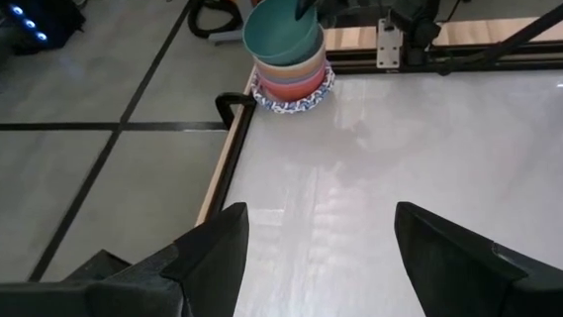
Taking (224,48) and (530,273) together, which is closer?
(530,273)

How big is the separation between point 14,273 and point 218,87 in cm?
157.9

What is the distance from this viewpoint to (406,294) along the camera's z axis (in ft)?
1.530

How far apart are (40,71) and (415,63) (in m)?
3.429

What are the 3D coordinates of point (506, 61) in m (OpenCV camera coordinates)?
(0.487, -0.209, 0.676)

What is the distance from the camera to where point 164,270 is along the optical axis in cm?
6.3

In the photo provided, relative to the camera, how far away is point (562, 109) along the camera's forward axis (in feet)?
1.937

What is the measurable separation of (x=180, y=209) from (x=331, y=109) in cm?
125.4

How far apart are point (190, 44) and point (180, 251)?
2.890m

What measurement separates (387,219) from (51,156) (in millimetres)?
2443

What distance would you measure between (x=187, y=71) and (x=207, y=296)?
2.583 metres

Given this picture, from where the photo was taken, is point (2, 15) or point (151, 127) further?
point (2, 15)

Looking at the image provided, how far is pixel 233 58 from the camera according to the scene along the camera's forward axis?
2.432 metres

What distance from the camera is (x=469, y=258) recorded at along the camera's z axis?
0.066m

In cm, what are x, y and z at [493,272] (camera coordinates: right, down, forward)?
(4.1, 2.2, 6.0)

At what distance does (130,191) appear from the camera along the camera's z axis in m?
1.883

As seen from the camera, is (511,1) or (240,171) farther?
(511,1)

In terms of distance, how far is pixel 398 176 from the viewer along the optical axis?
58.6cm

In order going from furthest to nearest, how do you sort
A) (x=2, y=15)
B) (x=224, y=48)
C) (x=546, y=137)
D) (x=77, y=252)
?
(x=2, y=15)
(x=224, y=48)
(x=77, y=252)
(x=546, y=137)

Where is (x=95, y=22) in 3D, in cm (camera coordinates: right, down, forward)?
(-192.0, -140.5, 335.9)

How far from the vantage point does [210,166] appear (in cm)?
185.2

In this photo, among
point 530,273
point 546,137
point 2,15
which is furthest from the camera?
point 2,15

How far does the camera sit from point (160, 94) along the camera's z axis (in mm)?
2373
